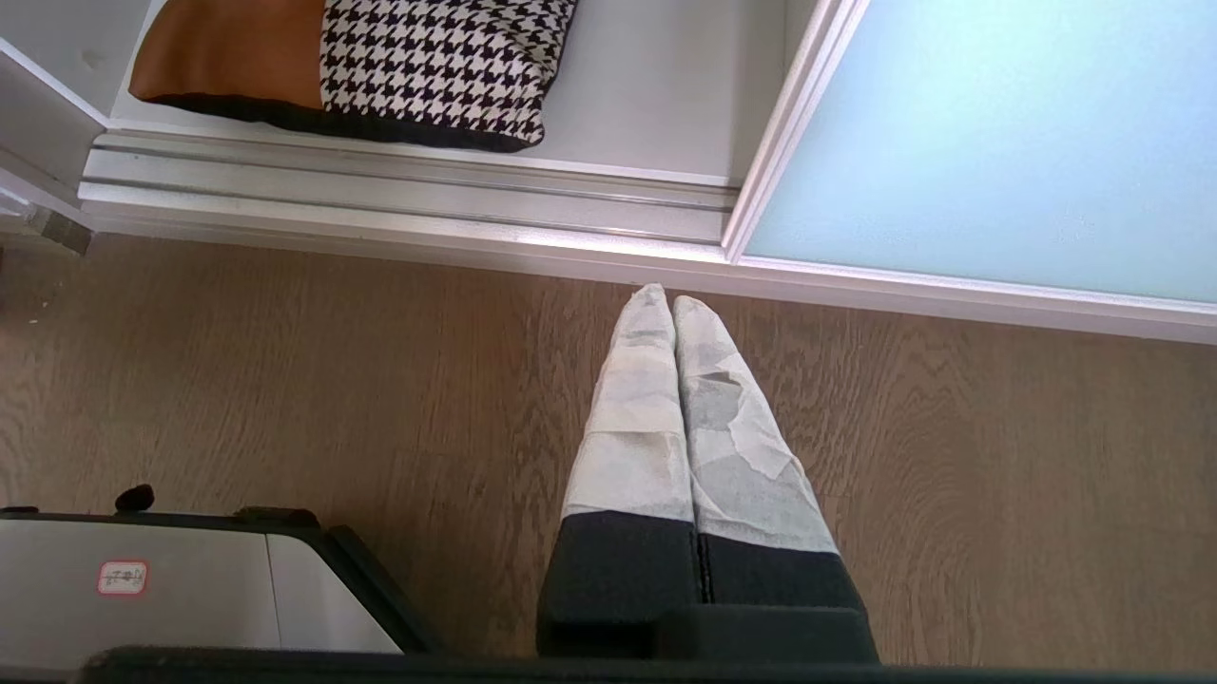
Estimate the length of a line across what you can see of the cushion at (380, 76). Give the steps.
True size ≈ 42.0 cm
Opposite edges: (132, 76), (554, 76)
Size in the image = 554 - 132 = 422 px
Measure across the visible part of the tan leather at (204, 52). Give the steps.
True size ≈ 18.0 cm
Opposite edges: (139, 51), (319, 54)
Size in the image = √((319 - 139)² + (54 - 51)²) = 180 px
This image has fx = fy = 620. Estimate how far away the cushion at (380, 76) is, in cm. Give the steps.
Depth = focal length × true size / size in the image = 620 × 42.0 / 422 = 61.7 cm
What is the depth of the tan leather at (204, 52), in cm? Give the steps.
Depth = focal length × true size / size in the image = 620 × 18.0 / 180 = 62.0 cm
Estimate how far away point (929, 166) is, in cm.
45.1
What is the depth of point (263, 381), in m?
0.71
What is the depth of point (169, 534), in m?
0.42
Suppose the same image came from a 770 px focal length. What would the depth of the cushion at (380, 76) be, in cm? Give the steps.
Depth = focal length × true size / size in the image = 770 × 42.0 / 422 = 76.6 cm
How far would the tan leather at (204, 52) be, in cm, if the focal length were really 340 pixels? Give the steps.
Depth = focal length × true size / size in the image = 340 × 18.0 / 180 = 34.0 cm
